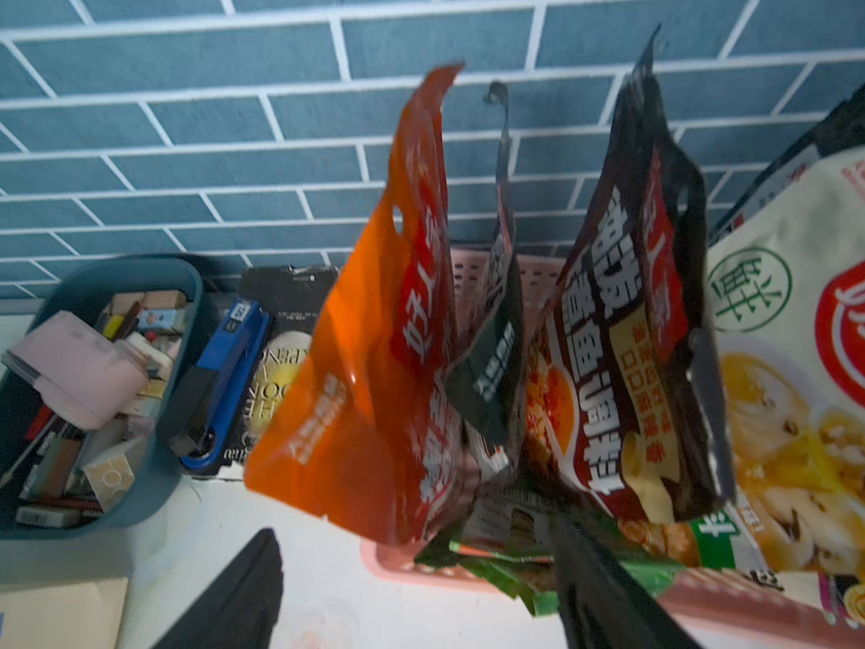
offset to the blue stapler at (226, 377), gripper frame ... 17.0 cm left, 10.8 cm down, 22.7 cm forward.
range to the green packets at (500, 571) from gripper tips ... 15.2 cm.
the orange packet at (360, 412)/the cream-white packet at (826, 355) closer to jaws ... The orange packet.
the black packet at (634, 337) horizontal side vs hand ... Right.
